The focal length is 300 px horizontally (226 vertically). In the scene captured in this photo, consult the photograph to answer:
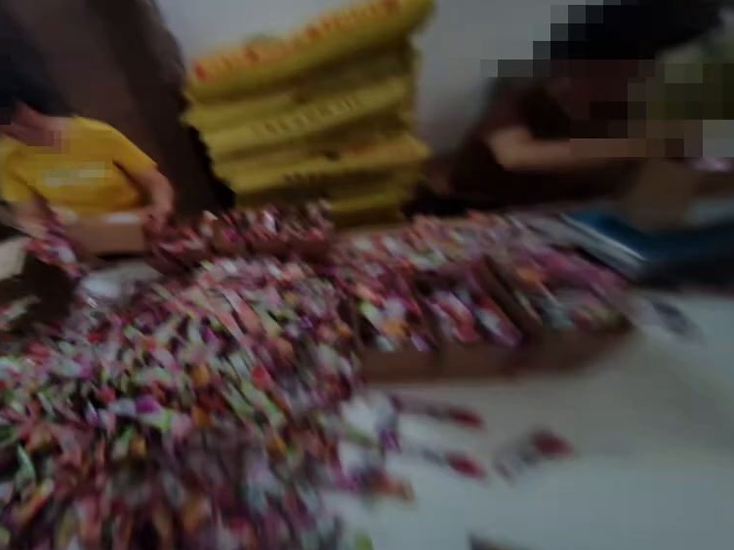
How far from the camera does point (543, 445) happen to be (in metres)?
0.641

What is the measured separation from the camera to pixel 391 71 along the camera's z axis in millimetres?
1200

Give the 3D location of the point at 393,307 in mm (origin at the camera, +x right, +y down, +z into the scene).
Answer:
(38, 76, 644)

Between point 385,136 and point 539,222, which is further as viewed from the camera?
point 385,136

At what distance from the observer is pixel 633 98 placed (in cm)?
78.4

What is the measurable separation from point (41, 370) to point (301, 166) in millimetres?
1371

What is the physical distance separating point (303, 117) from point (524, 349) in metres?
1.212

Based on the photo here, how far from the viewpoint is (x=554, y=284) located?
2.294ft

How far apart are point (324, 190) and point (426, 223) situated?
72.2cm

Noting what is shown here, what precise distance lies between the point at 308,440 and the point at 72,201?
1042 mm

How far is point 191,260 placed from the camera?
79.6 cm

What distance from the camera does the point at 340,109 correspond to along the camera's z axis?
1207mm

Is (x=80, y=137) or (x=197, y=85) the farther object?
(x=197, y=85)

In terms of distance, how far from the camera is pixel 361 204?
5.710ft

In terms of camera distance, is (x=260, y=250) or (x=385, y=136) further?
(x=385, y=136)

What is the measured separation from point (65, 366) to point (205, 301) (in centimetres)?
34.4

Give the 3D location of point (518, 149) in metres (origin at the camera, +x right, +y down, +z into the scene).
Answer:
(0.324, -0.390, 0.869)

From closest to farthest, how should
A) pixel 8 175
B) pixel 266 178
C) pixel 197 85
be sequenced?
pixel 8 175
pixel 197 85
pixel 266 178

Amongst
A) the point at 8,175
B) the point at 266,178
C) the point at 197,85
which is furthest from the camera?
the point at 266,178

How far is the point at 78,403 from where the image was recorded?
43.9 centimetres

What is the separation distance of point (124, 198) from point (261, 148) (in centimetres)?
69.4

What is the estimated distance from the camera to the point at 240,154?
4.046 feet

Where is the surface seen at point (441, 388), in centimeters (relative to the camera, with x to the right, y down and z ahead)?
(10.9, 25.7, 66.1)
